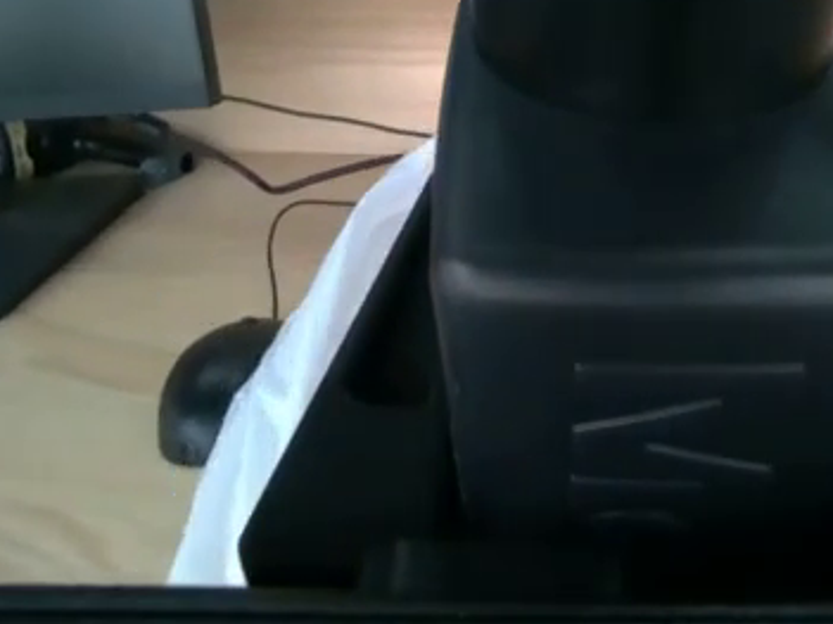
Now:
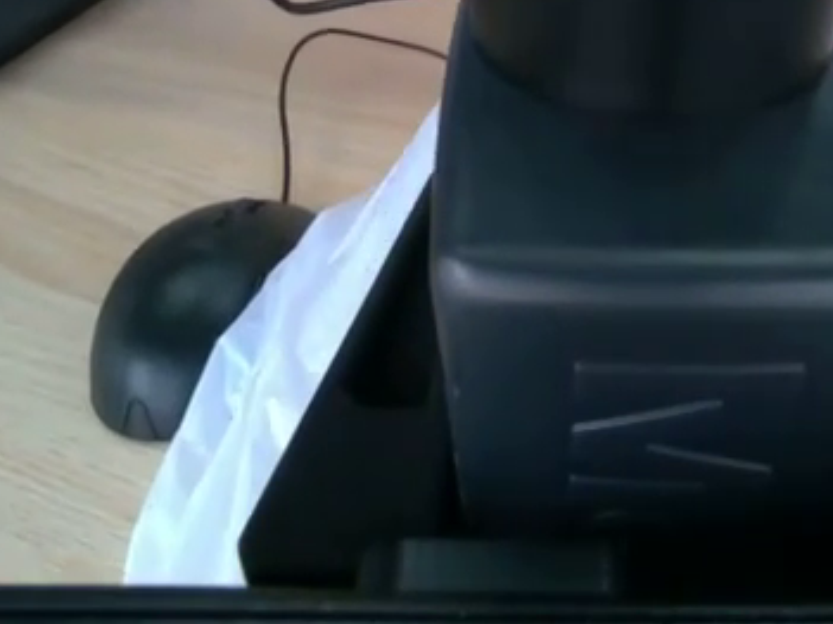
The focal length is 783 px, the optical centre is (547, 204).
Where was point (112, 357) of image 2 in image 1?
[171, 420]
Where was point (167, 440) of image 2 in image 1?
[206, 461]
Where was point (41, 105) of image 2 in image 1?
[101, 280]
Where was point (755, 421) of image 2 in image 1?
on the gripper
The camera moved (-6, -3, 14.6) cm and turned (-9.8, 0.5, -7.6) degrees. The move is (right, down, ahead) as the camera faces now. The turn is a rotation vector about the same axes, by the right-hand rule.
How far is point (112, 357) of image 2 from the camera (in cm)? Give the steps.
Same point in image 1: (171, 420)
Lens distortion: small
Without the rotation = (171, 420) rotated by (9.8, -0.5, 7.6) degrees = (157, 232)
Shift in y = 232 - 357 = -125 px
Pixels from centre = 232 - 204 = 28 px
Depth = (focal length * move down - pixels from centre * move ahead) / shift = (783 * (-3) - 28 * 14.6) / (-125) = (-2349 - 408.8) / (-125) = -2757.8 / (-125) = 22.1 cm
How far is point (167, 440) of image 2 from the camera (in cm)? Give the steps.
Same point in image 1: (206, 461)
Lens distortion: small
Without the rotation = (206, 461) rotated by (9.8, -0.5, 7.6) degrees = (189, 275)
Shift in y = 275 - 440 = -165 px
Pixels from centre = 275 - 204 = 71 px
Depth = (focal length * move down - pixels from centre * move ahead) / shift = (783 * (-3) - 71 * 14.6) / (-165) = (-2349 - 1036.6) / (-165) = -3385.6 / (-165) = 20.5 cm
